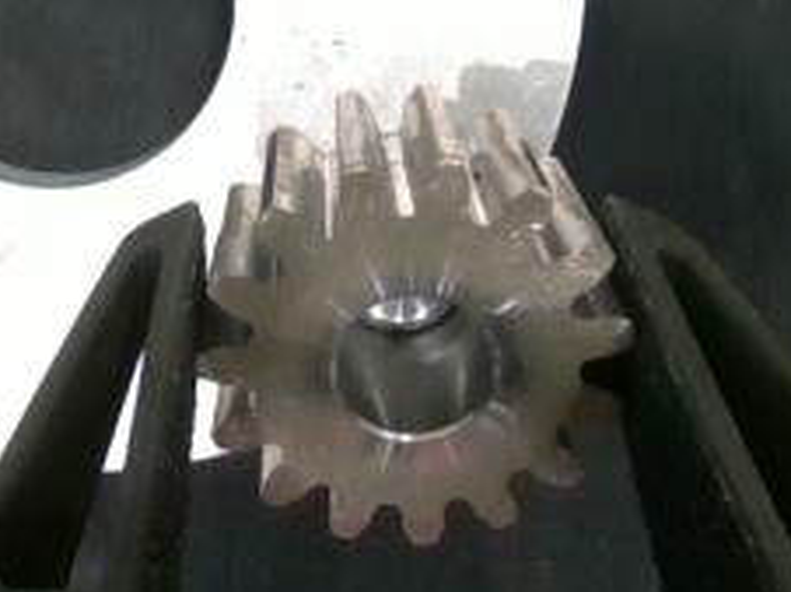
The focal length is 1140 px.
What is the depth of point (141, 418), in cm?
8.9
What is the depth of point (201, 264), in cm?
11.4
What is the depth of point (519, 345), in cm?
10.6
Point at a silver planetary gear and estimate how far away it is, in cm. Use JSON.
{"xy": [411, 253], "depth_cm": 10.3}
